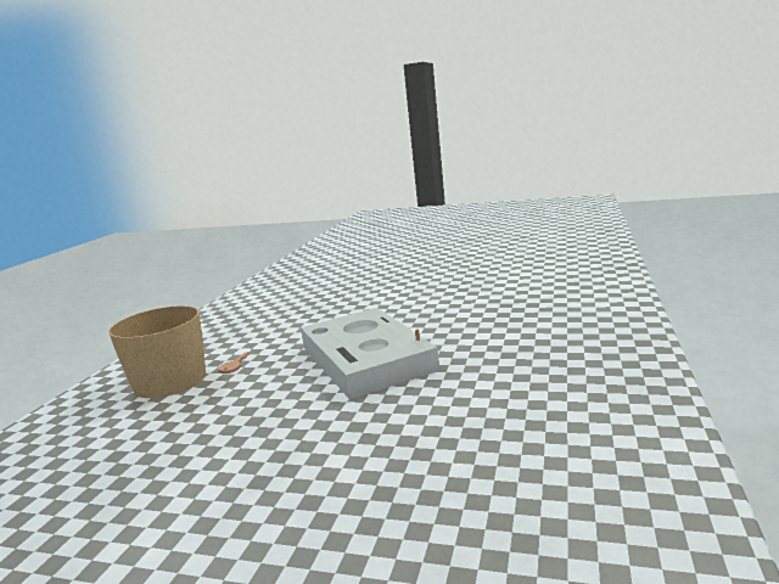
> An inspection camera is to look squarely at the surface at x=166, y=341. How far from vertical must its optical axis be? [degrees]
around 86 degrees
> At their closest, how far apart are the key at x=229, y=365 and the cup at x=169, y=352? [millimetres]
around 13 mm
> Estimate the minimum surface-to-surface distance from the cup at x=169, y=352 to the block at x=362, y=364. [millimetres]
around 108 mm
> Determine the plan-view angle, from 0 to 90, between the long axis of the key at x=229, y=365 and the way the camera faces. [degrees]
around 21 degrees
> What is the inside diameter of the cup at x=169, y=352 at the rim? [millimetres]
around 88 mm
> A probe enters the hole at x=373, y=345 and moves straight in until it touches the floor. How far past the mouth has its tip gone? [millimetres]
around 5 mm
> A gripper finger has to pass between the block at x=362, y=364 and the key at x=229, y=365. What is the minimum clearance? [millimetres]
around 65 mm
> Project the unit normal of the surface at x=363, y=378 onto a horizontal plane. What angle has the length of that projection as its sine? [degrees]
around 90 degrees
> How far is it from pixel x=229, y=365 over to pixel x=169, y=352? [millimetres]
around 79 mm
